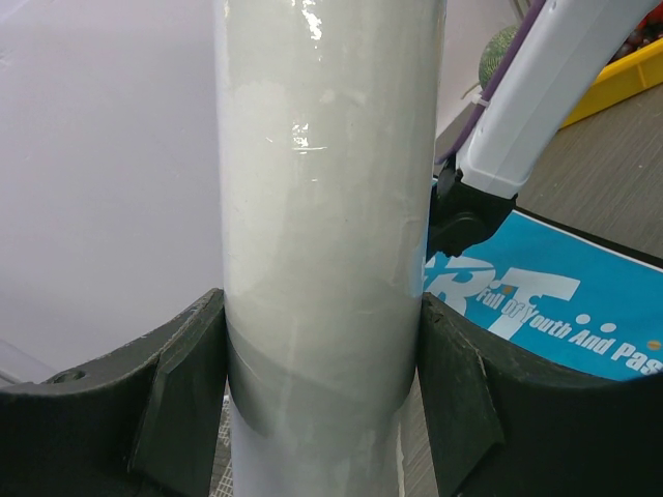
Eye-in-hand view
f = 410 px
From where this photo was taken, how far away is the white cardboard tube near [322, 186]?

3.7 inches

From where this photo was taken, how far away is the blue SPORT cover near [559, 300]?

15.6 inches

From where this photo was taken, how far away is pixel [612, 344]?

13.1 inches

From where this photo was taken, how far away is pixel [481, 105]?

12.6 inches

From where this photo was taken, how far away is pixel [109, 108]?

24.0 inches

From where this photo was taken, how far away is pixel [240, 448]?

4.9 inches

